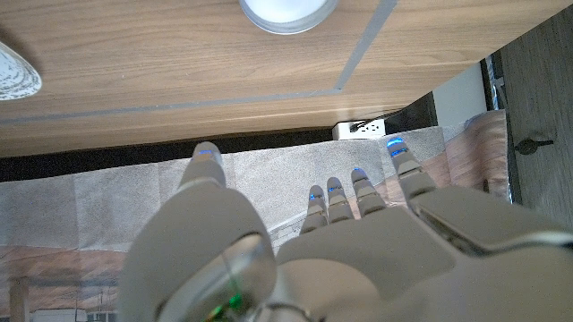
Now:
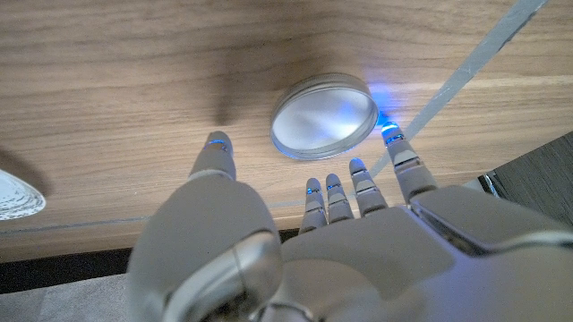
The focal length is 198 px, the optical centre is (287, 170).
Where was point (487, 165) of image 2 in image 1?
[473, 54]
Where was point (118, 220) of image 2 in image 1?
[116, 110]
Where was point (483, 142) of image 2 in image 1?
[468, 21]
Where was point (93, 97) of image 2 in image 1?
out of view
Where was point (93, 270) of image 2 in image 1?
[108, 163]
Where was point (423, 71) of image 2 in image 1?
out of view
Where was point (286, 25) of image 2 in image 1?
out of view
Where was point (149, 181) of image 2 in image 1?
[132, 61]
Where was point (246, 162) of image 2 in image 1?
[223, 39]
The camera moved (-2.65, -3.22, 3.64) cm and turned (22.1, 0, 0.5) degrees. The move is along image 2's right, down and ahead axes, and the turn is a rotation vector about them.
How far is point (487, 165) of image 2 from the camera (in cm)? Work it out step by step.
Same point in image 1: (473, 54)
Lens distortion: small, but non-square pixels can throw off triangulation
Depth ≈ 30.7 cm
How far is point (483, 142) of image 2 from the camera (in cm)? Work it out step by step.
Same point in image 1: (468, 21)
Lens distortion: small, but non-square pixels can throw off triangulation
Depth ≈ 24.2 cm
